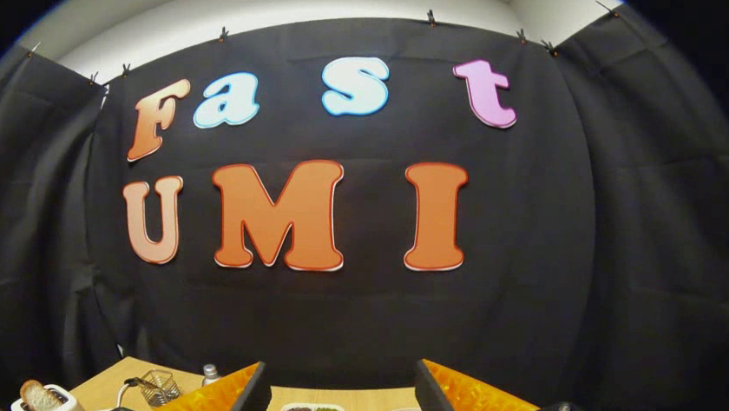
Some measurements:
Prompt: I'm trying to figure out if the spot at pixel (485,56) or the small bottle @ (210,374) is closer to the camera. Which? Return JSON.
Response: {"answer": "small bottle @ (210,374)"}

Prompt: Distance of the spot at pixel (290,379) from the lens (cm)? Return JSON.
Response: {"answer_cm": 67.5}

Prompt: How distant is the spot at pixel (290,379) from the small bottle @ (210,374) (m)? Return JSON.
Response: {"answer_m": 0.343}

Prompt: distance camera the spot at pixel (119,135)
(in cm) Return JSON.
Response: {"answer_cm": 82.7}

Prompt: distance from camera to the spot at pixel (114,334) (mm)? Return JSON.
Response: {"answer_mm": 725}

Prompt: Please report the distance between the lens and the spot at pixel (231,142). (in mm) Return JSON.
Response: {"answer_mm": 769}

